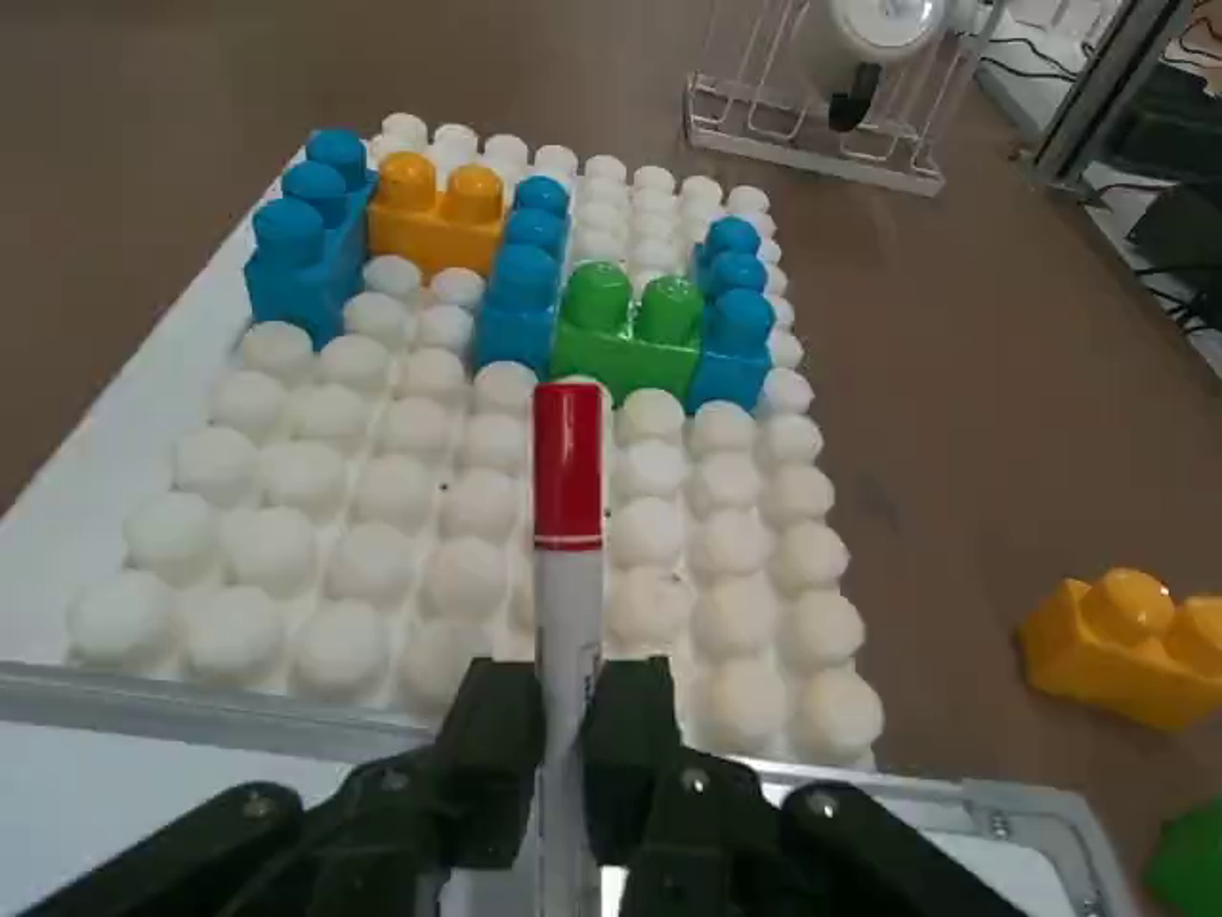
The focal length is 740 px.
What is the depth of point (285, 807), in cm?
9.4
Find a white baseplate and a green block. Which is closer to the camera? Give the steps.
White baseplate: at (753, 702), depth ≈ 22.9 cm
Green block: at (646, 348), depth ≈ 31.3 cm
Comparison: 22.9 < 31.3
Closer to the camera: white baseplate
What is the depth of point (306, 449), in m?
0.263
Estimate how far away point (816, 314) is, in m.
0.466
